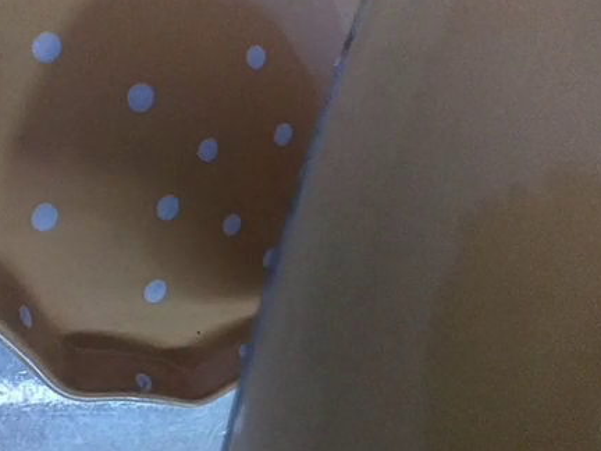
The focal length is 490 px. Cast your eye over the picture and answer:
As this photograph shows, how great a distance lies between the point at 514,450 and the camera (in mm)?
48

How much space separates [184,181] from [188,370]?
2.62 inches

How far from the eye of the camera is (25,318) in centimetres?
11.3

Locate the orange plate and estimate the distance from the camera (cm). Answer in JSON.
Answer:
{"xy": [124, 167], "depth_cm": 12.9}

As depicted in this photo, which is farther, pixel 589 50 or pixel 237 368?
pixel 237 368

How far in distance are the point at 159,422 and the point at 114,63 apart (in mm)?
158

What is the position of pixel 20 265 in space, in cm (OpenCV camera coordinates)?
(-7.3, 0.9, 11.3)

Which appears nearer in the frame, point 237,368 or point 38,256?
point 38,256

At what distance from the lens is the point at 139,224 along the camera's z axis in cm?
13.8

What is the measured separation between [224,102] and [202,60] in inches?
0.61

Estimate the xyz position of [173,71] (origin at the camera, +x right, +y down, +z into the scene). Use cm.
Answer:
(-3.5, -4.4, 13.1)

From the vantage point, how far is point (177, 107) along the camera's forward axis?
0.136m

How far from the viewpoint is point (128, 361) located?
5.68 inches

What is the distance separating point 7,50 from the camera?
9.6cm

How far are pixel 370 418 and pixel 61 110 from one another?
0.103 metres

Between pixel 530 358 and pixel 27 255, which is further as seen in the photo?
pixel 27 255

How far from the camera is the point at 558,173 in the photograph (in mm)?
50

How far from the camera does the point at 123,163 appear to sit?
0.128 m

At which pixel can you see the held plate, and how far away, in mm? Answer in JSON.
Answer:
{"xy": [486, 280], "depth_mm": 51}
